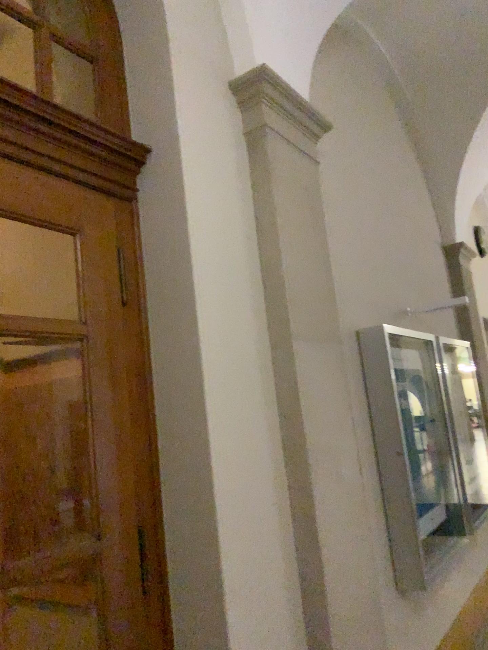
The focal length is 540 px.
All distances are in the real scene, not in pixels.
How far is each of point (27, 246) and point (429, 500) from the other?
3154 mm

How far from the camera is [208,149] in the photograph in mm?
2256

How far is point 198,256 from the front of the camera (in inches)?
81.0

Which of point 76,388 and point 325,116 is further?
point 325,116

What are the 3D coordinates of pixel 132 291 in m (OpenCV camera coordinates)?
(-0.43, -0.10, 2.09)

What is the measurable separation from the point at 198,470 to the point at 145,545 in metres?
0.34

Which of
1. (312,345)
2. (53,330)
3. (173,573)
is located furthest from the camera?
(312,345)

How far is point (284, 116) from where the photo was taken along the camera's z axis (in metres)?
2.63

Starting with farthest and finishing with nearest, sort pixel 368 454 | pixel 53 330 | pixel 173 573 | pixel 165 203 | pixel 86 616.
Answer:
pixel 368 454 > pixel 86 616 > pixel 165 203 > pixel 173 573 > pixel 53 330

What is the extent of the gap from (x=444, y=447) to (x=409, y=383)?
2.15ft

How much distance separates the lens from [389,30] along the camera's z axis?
14.5 feet

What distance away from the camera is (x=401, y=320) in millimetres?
4086

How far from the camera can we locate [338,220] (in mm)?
3357

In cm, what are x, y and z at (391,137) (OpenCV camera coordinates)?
(136, -166, 496)

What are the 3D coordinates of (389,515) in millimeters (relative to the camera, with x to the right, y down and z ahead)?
(806, 1091, 2980)

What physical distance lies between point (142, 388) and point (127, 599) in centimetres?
71

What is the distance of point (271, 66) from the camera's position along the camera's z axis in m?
2.62

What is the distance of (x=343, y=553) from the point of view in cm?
233

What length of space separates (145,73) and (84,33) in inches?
18.0

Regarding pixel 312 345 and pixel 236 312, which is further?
pixel 312 345

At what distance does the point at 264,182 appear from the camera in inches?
96.1

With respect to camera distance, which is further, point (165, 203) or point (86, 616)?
point (86, 616)

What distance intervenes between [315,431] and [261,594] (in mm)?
673
